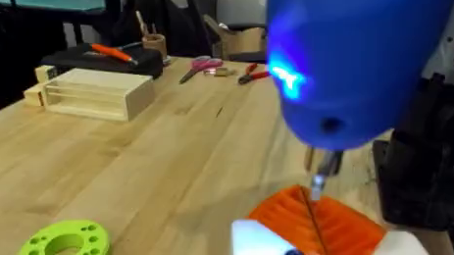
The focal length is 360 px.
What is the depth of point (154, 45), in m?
0.93
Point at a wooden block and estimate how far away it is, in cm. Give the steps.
Position in the image: (105, 95)
Endpoints: (43, 88), (153, 100)
Span in pixels = √((153 - 43)² + (100 - 88)²) = 111 px
True span ≈ 21.1 cm
Distance from the camera = focal length · true span / span in pixels = 360 · 21.1 / 111 = 68.4 cm
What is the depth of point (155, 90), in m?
0.79
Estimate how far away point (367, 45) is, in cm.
7.9
